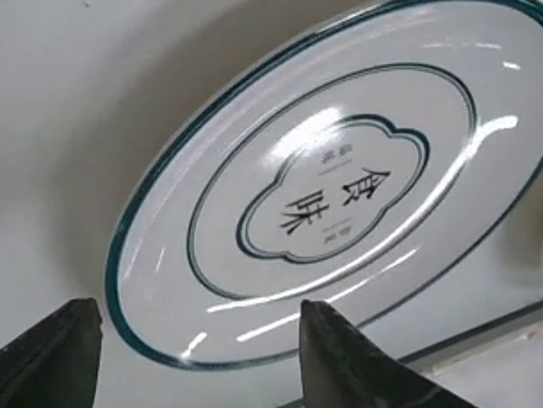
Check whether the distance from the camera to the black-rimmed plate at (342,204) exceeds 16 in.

No

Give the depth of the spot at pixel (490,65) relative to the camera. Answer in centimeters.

23.6 cm

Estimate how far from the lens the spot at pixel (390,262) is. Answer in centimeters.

30.3 cm

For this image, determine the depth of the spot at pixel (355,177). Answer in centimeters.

25.6 cm

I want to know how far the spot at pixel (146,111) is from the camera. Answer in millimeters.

197 mm

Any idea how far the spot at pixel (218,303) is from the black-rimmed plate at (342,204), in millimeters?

61 mm

